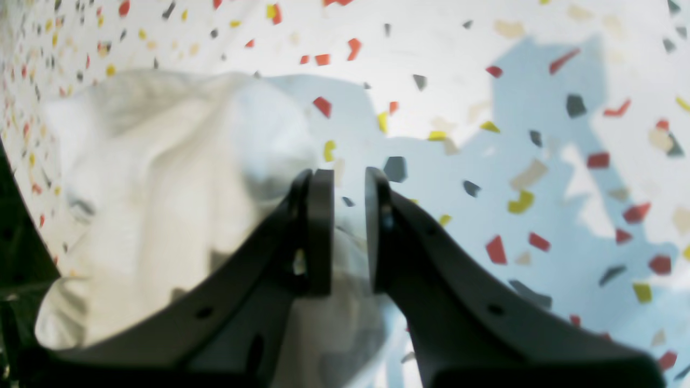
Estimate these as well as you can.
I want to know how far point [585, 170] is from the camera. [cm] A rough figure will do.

12 centimetres, roughly.

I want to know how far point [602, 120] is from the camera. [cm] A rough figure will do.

11 centimetres, roughly.

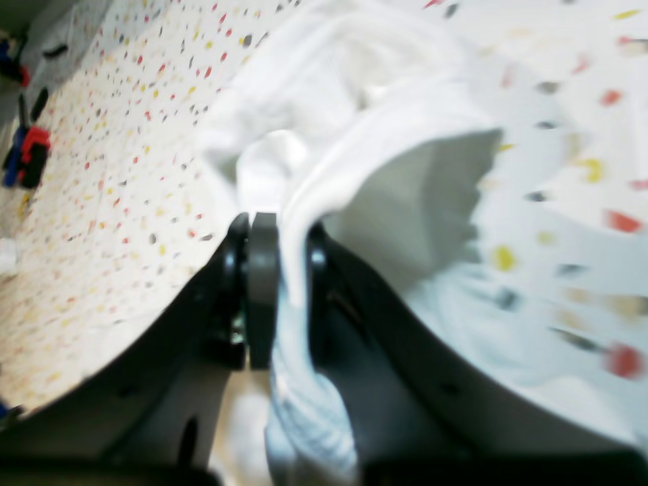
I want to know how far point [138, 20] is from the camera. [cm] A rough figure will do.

45 centimetres, roughly.

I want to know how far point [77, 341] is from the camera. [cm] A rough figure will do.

38 centimetres, roughly.

